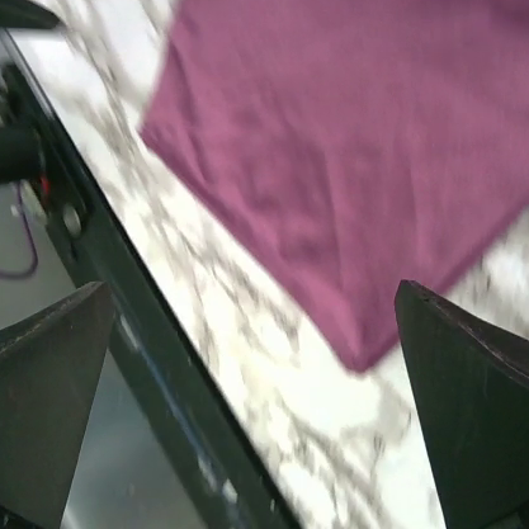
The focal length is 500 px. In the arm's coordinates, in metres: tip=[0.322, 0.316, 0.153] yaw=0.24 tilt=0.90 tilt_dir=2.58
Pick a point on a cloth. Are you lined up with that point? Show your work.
Cloth: at (377, 85)
Where the gripper would land if it went straight down: (440, 207)
Offset right in the image ≈ -0.037 m
Offset up in the image ≈ 0.059 m
Image right, in the arm's axes = (cos(yaw), sin(yaw)) = (cos(0.24), sin(0.24)) = (0.971, 0.238)
Image up, in the arm's axes = (-sin(yaw), cos(yaw)) = (-0.238, 0.971)
Move = offset right × image right + offset up × image up = -0.037 × (0.971, 0.238) + 0.059 × (-0.238, 0.971) = (-0.050, 0.048) m
Target = tip + move = (0.322, 0.316) + (-0.050, 0.048) = (0.272, 0.364) m
Length of the move = √((-0.050)² + 0.048²) = 0.069 m
Lined up (within 0.02 m)? 0.069 ≥ 0.02, so no
